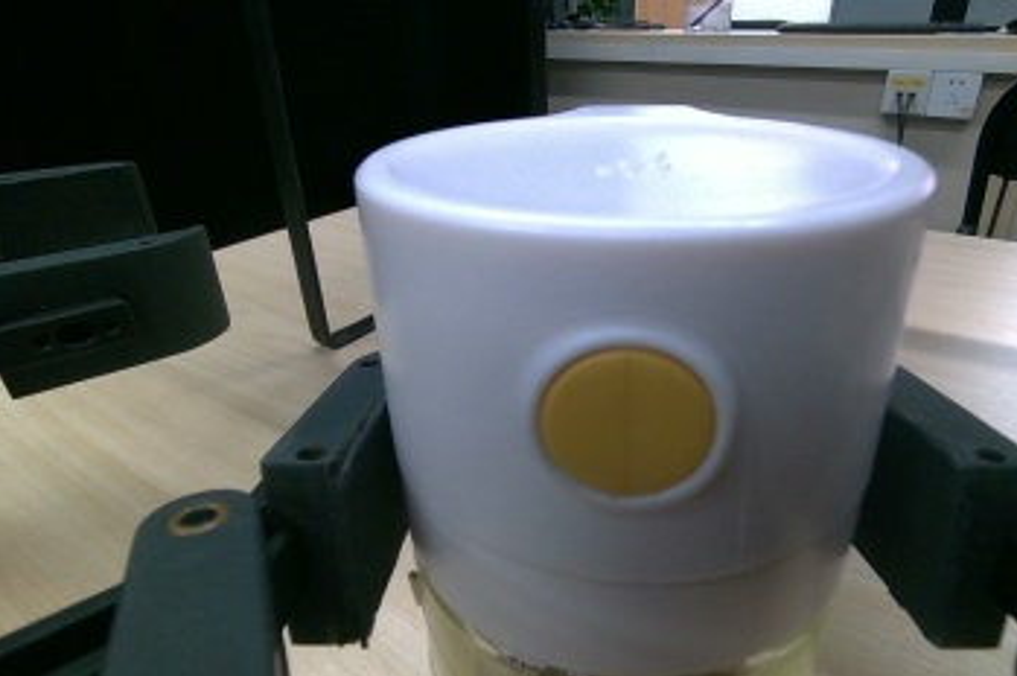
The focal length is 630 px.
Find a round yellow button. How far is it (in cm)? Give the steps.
Position in the image: (627, 423)
Opposite edges: (540, 421), (715, 421)
Size in pixels = 715 - 540 = 175 px
Physical size: about 1.6 cm
Depth = focal length * physical size / size in pixels = 630 * 1.6 / 175 = 5.8 cm
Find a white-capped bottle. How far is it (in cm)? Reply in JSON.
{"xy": [633, 362], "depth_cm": 5.4}
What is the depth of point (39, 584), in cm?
18.2
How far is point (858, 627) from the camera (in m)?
0.17
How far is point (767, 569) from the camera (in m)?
0.07
